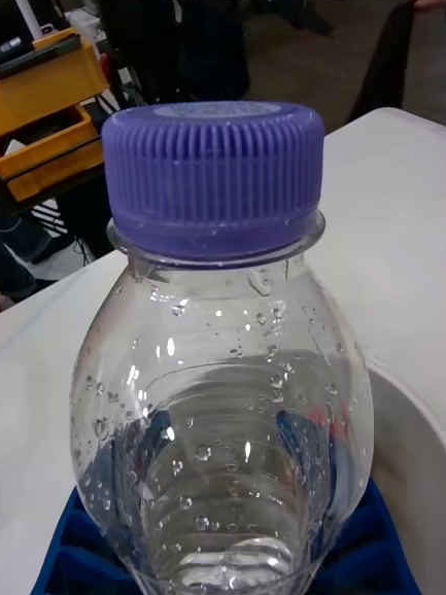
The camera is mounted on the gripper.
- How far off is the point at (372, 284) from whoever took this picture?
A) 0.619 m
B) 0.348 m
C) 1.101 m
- A) 0.619 m
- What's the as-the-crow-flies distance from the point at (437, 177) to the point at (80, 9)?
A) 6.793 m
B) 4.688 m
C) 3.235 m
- C) 3.235 m
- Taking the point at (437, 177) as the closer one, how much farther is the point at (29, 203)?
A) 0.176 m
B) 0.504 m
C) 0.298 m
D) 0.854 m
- C) 0.298 m
